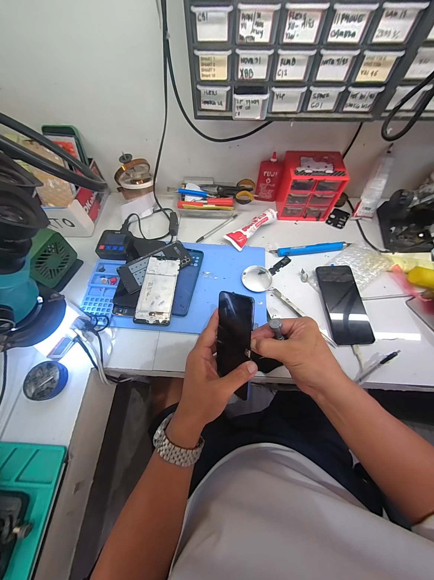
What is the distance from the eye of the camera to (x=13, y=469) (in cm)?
31.8

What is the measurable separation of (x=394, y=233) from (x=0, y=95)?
3.019ft

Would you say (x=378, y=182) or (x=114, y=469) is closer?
(x=378, y=182)

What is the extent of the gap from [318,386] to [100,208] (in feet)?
2.079

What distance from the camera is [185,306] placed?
429mm

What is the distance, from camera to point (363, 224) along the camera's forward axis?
1.763 ft

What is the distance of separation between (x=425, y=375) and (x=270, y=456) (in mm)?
312

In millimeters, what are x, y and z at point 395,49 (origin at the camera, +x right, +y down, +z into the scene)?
(230, -308, 267)

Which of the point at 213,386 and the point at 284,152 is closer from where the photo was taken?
the point at 213,386

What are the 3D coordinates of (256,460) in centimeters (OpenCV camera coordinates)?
(6.9, 29.8, 36.5)

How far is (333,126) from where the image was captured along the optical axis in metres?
0.459

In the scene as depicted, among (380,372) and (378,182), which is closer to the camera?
(380,372)

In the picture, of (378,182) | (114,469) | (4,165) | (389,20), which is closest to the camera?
(4,165)

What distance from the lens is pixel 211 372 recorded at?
0.947ft

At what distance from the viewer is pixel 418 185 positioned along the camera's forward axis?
0.524 meters

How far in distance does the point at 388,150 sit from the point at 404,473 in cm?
60.7

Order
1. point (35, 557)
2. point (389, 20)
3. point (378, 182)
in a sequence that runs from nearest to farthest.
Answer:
point (389, 20) < point (35, 557) < point (378, 182)

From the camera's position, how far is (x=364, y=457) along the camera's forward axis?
11.24 inches

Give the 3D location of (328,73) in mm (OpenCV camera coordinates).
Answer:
(155, -301, 289)

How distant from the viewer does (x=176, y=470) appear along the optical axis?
0.274m

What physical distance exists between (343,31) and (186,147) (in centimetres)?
33.7

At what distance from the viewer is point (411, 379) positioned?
0.371 meters

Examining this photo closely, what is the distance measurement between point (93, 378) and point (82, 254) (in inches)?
11.15
